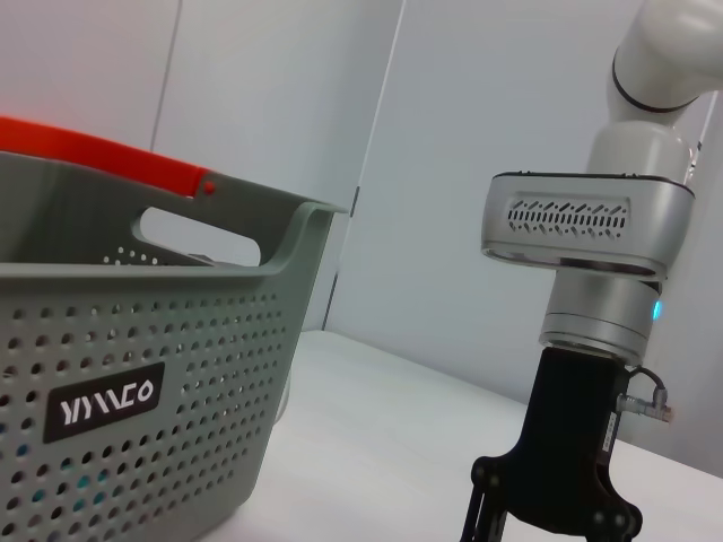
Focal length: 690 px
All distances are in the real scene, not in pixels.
Judging from the image, how far is the spot at (494,451) from the spot at (423,298)? Tell me briefly.
roughly 0.301 m

At what distance from the camera does the spot at (20,503) appear? Tell me briefly.
About 0.251 m from the camera.

Any idea how far the spot at (167,435) is from the spot at (355,494)? Tell me briefly.
It comes to 0.212 m.

The spot at (28,486) — depth? Tell me briefly.
The camera is 0.252 m from the spot at (28,486).

Is the camera more than 0.2 m away from the spot at (167,435)?
yes

